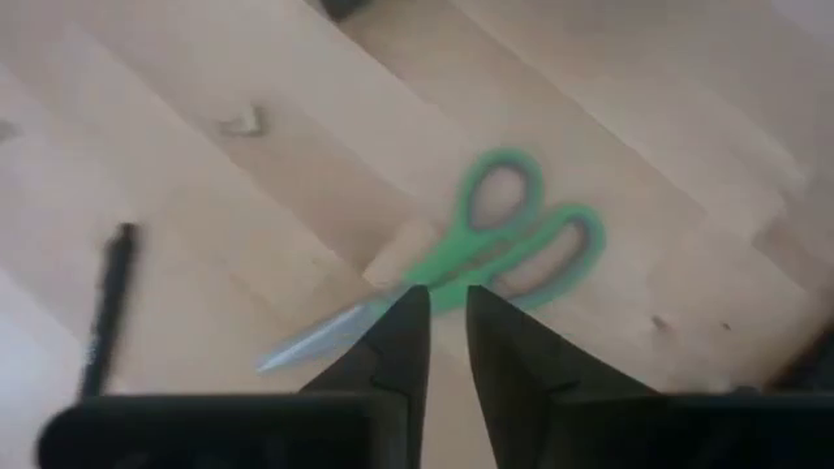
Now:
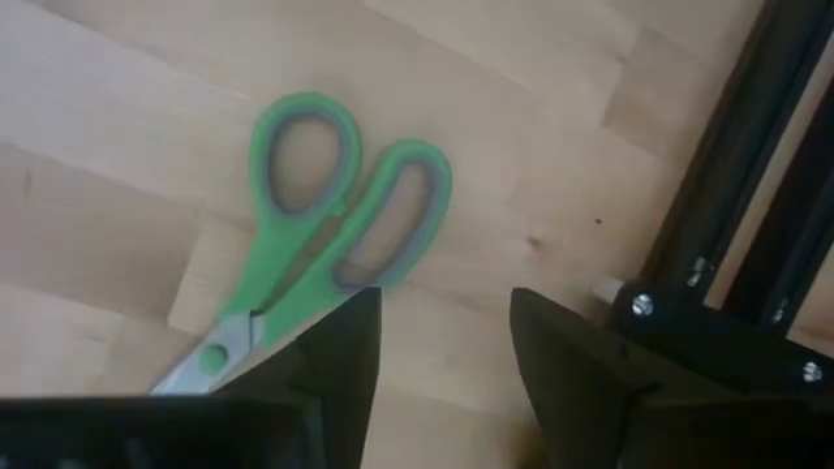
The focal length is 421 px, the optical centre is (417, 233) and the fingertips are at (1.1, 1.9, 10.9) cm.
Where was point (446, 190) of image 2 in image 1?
[597, 251]
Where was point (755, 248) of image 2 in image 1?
out of view
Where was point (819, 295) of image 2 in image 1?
out of view
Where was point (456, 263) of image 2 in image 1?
[585, 313]
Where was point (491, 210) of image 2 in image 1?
[629, 281]
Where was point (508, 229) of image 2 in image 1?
[638, 303]
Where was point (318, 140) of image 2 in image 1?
[511, 184]
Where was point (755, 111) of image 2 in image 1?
out of view
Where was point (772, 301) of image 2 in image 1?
out of view
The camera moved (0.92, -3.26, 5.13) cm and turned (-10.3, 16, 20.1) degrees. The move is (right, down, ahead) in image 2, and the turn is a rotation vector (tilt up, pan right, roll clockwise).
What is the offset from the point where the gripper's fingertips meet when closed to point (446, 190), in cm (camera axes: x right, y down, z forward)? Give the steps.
In image 1: (597, 251)
Lens distortion: small
With the camera's turn undone = (597, 251) rotated by (10.3, -16, -20.1) degrees = (457, 137)
Shift in y = 137 - 190 = -53 px
Pixels from centre = 137 - 233 = -96 px
Depth = (focal length * move down - pixels from centre * move ahead) / shift = (421 * (-3.26) - (-96) * 5.13) / (-53) = (-1372.46 - (-492.48)) / (-53) = -879.98 / (-53) = 16.6 cm
Right of the camera = (x - centre x) * depth / focal length = (446 - 417) * 16.6 / 421 = 1.1 cm
Down from the camera = (y - centre y) * depth / focal length = (190 - 233) * 16.6 / 421 = -1.7 cm
From the fingertips = (right, down, depth) - fingertips = (1.1, -1.7, 16.6) - (1.1, 1.9, 10.9) = (0.0, -3.6, 5.7) cm
Between the fingers? no
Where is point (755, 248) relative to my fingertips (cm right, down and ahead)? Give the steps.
In image 1: out of view, so can't triangulate
Depth ≈ 18.6 cm
Right of the camera ≈ 15.1 cm
Down from the camera ≈ 0.6 cm
From the fingertips = (right, down, depth) - fingertips = (15.1, 0.6, 18.6) - (1.1, 1.9, 10.9) = (14.0, -1.3, 7.7) cm
Between the fingers? no
